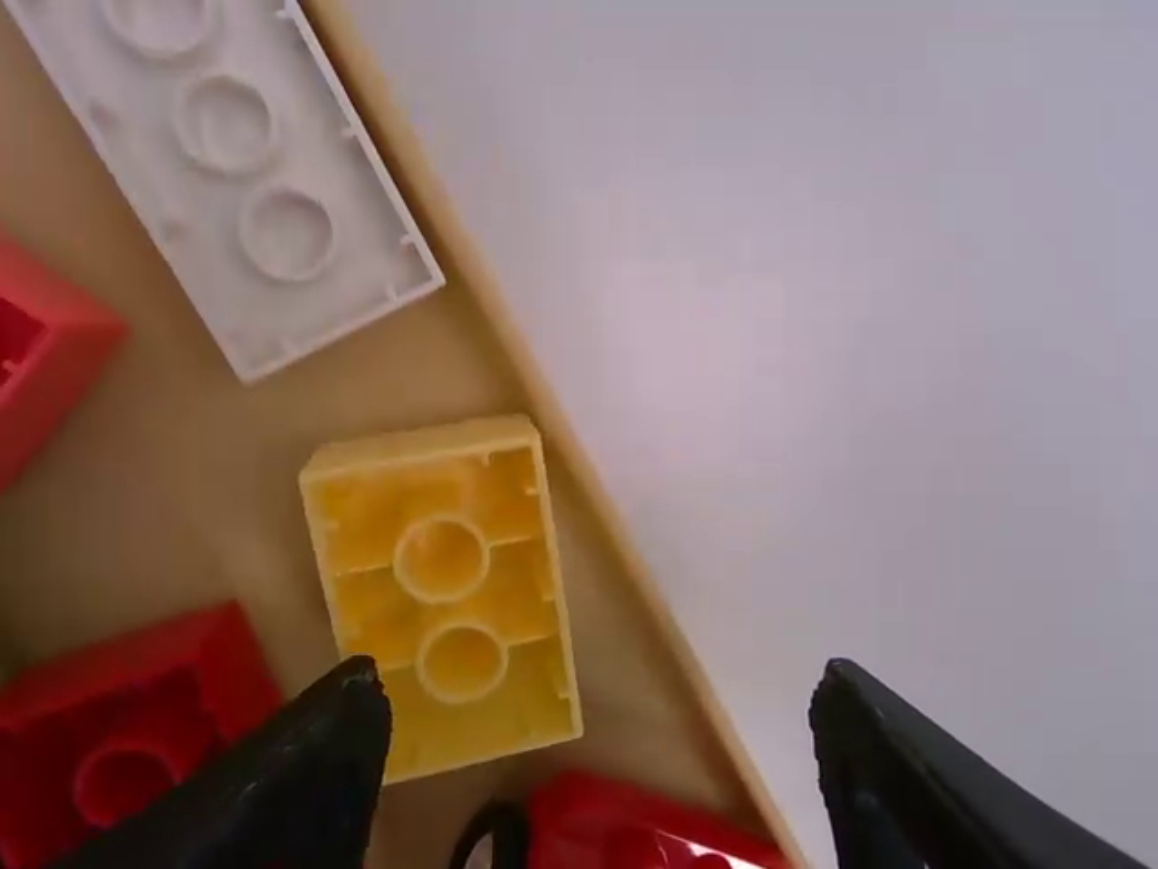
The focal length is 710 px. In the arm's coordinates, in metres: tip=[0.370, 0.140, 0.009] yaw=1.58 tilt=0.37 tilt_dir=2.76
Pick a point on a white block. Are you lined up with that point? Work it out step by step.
White block: at (234, 183)
Spot straight below the gripper: (582, 650)
Error right in the picture ≈ -0.047 m
Error up in the picture ≈ 0.069 m
Picture right, in the arm's axes = (cos(yaw), sin(yaw)) = (cos(1.58), sin(1.58)) = (-0.009, 1.000)
Picture up, in the arm's axes = (-sin(yaw), cos(yaw)) = (-1.000, -0.009)
Move = error right × picture right + error up × picture up = -0.047 × (-0.009, 1.000) + 0.069 × (-1.000, -0.009) = (-0.069, -0.048) m
New position = tip + move = (0.370, 0.140) + (-0.069, -0.048) = (0.301, 0.092) m
Length of the move = √((-0.069)² + (-0.048)²) = 0.084 m
Lined up (within 0.02 m)? 0.084 ≥ 0.02, so no
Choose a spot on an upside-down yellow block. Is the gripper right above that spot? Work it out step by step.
Upside-down yellow block: at (447, 589)
Spot straight below the gripper: (582, 650)
Error right in the picture ≈ -0.020 m
Error up in the picture ≈ 0.012 m
Picture right, in the arm's axes = (cos(yaw), sin(yaw)) = (cos(1.58), sin(1.58)) = (-0.009, 1.000)
Picture up, in the arm's axes = (-sin(yaw), cos(yaw)) = (-1.000, -0.009)
Move = error right × picture right + error up × picture up = -0.020 × (-0.009, 1.000) + 0.012 × (-1.000, -0.009) = (-0.012, -0.020) m
New position = tip + move = (0.370, 0.140) + (-0.012, -0.020) = (0.358, 0.120) m
Length of the move = √((-0.012)² + (-0.020)²) = 0.023 m
Lined up (within 0.02 m)? 0.023 ≥ 0.02, so no
